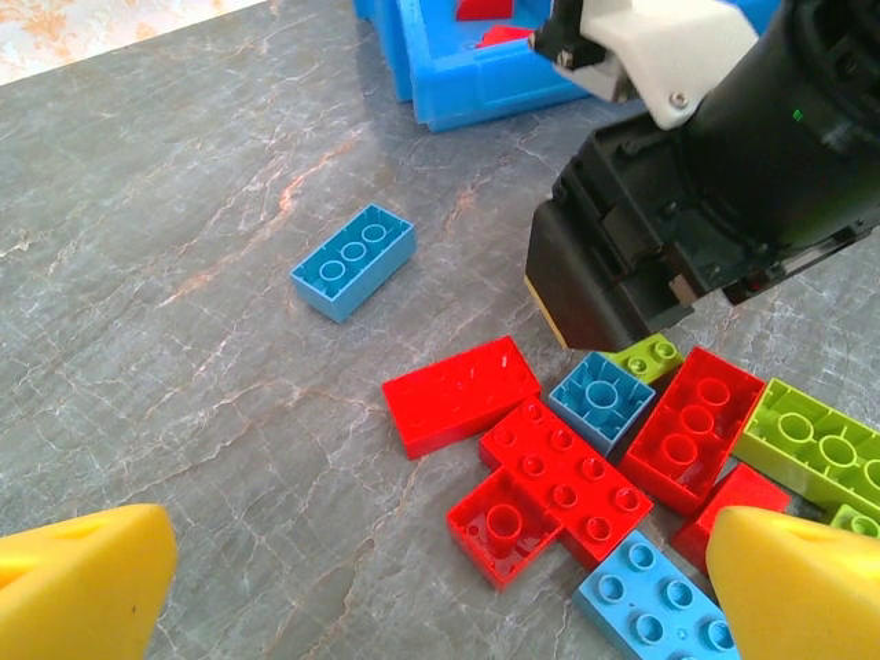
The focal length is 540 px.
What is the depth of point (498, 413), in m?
0.233
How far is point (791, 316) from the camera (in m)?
0.268
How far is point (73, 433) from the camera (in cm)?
25.5
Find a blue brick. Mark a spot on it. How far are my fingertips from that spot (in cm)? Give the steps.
Where the fingertips would meet: at (440, 531), depth ≈ 9.4 cm
Blue brick: at (352, 264), depth ≈ 27.9 cm
Forward = object depth - fingertip depth = 27.9 - 9.4 = 18.5 cm
Right of the fingertips ≈ -4.3 cm
Down from the fingertips ≈ -6.9 cm
Straight-line distance = √(forward² + right² + down²) = √(18.5² + (-4.3)² + (-6.9)²) = 20.2 cm
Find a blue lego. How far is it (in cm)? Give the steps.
Position in the image: (600, 399)
Edges: (570, 374), (630, 424)
Span in pixels = √((630 - 570)² + (424 - 374)²) = 78 px
True span ≈ 3.2 cm
Distance = focal length · true span / span in pixels = 540 · 3.2 / 78 = 22.2 cm
